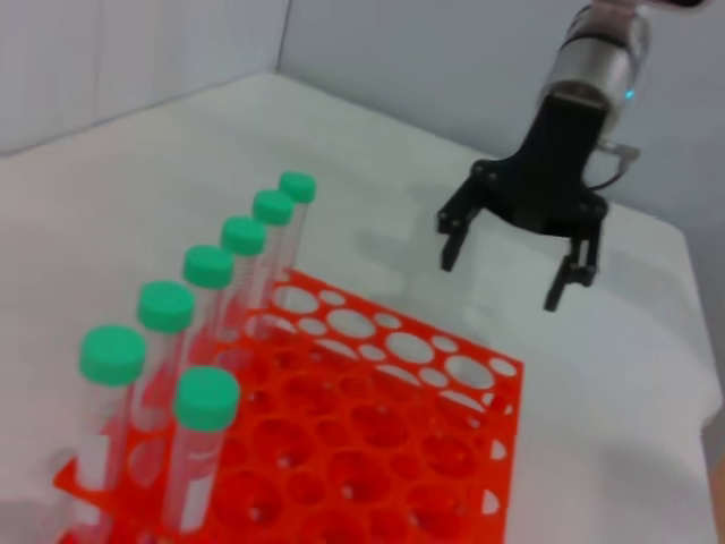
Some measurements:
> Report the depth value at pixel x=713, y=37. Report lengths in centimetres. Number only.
75.4
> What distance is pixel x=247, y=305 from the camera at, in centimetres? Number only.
34.8
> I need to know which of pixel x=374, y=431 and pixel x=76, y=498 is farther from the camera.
pixel x=374, y=431
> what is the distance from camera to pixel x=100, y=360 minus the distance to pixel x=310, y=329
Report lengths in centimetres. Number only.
-17.0
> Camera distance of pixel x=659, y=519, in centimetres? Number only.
41.6
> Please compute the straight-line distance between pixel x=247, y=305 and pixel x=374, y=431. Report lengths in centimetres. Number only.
9.1
